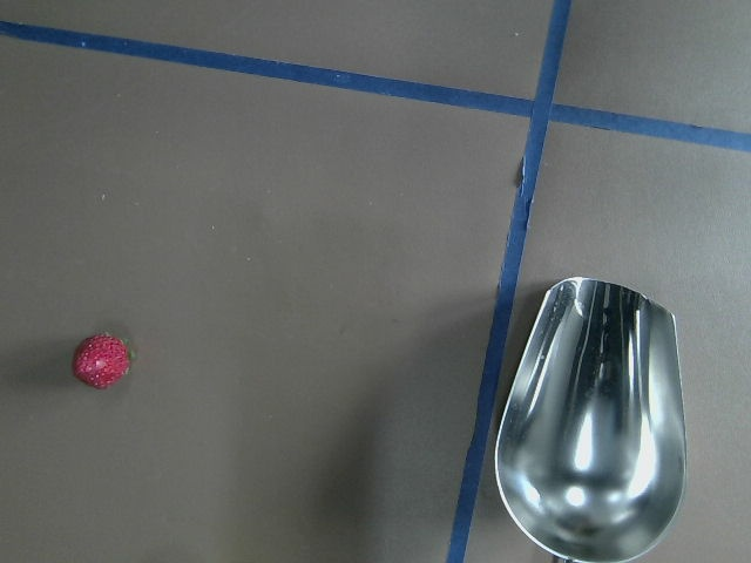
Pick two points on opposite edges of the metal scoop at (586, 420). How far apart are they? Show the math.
Actual span: about 9.5 cm
Edges: (502, 420), (683, 420)
Span in pixels = 683 - 502 = 181 px
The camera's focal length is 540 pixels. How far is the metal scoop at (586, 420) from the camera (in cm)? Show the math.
Depth = focal length * actual span / span in pixels = 540 * 9.5 / 181 = 28.3 cm
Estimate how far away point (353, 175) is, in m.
0.325
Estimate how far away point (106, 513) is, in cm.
34.1
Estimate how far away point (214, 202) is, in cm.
33.3
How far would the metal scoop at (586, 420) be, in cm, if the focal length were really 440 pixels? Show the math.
Depth = focal length * actual span / span in pixels = 440 * 9.5 / 181 = 23.1 cm
